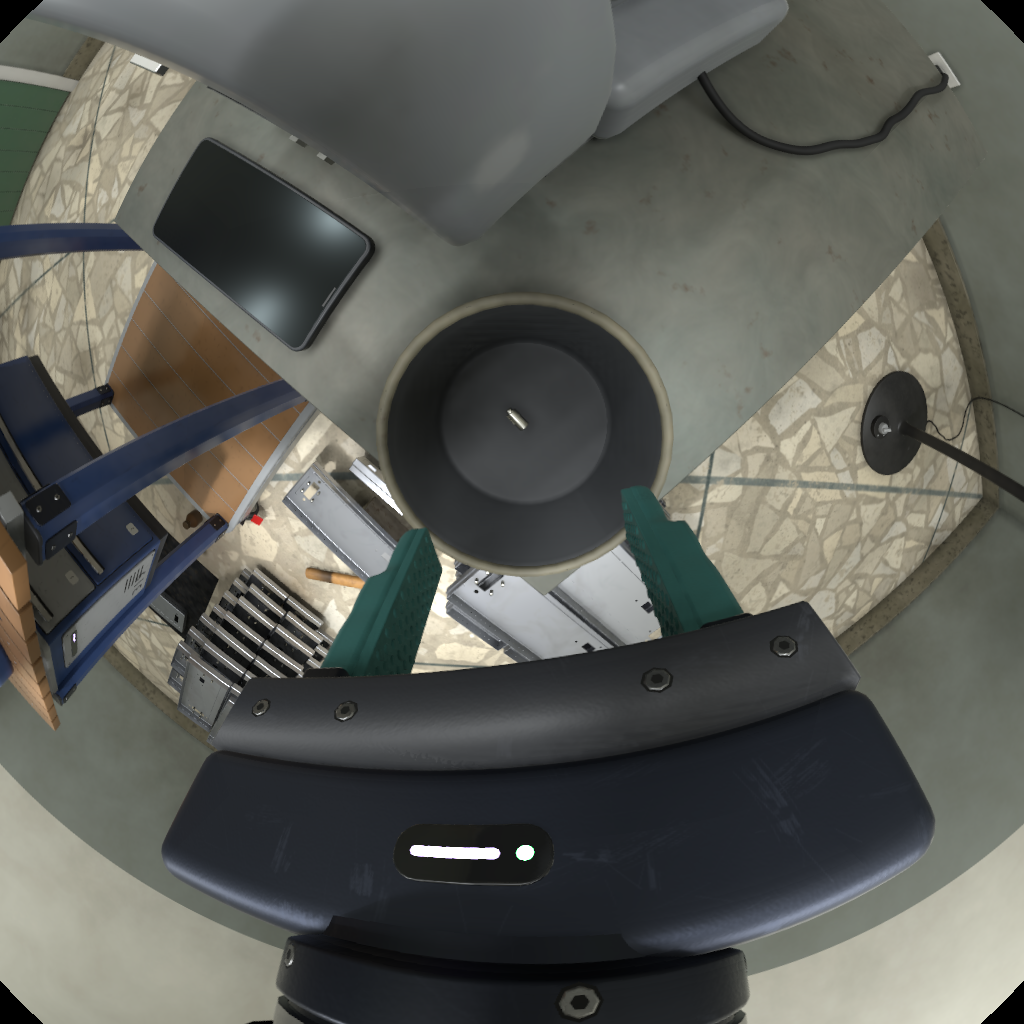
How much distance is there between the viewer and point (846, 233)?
0.508 feet

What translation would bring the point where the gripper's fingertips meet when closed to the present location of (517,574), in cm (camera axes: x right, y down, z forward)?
(-0.3, 2.5, 6.0)

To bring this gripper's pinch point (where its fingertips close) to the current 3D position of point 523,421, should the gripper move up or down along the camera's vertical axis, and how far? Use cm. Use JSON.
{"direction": "up", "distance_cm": 5.4}

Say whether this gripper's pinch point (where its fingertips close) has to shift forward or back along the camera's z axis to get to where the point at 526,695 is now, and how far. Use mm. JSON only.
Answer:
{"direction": "back", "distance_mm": 94}

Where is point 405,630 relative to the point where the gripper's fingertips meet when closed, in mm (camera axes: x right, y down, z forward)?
(-36, 27, -37)

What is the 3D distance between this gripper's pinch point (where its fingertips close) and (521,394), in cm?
9.2

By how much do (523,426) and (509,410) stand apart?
11 mm

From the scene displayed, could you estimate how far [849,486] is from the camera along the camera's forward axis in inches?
37.83

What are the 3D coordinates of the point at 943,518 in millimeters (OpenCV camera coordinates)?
(1640, 25, 982)

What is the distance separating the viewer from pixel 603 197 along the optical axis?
0.547 feet

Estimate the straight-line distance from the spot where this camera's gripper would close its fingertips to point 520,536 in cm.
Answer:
7.3

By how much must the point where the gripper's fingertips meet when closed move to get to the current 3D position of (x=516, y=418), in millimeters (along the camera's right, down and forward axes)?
(-3, -56, 60)

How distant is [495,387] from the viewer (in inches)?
8.37

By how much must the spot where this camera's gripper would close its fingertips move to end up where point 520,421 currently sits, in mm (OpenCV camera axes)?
(-1, -54, 61)

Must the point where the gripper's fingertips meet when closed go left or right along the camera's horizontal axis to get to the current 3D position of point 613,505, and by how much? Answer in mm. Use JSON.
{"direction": "right", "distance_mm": 46}

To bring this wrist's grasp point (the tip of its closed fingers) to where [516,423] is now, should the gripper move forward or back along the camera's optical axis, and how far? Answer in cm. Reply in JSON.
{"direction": "forward", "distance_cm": 6.2}

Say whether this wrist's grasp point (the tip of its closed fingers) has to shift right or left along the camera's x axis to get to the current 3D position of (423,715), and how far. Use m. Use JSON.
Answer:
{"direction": "left", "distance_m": 0.019}

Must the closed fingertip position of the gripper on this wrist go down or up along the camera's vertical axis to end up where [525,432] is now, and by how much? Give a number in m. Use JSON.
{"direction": "up", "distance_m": 0.050}
